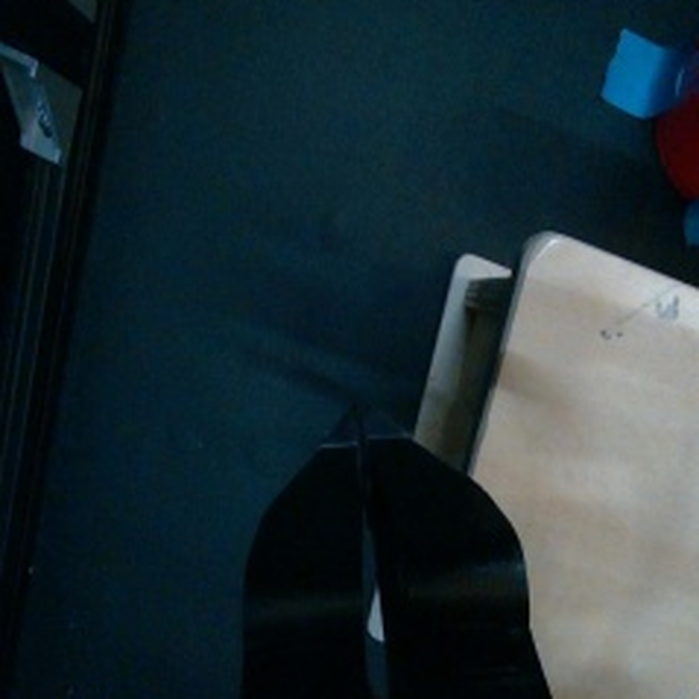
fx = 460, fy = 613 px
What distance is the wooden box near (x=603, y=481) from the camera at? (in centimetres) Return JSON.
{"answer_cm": 12.2}

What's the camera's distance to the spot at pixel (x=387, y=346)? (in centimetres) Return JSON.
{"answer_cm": 22.2}

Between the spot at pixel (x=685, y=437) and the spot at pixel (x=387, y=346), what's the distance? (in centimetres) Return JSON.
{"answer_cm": 12.5}

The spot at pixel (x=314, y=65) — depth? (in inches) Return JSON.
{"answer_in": 8.3}

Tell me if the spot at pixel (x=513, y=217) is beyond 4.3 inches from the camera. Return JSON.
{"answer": true}

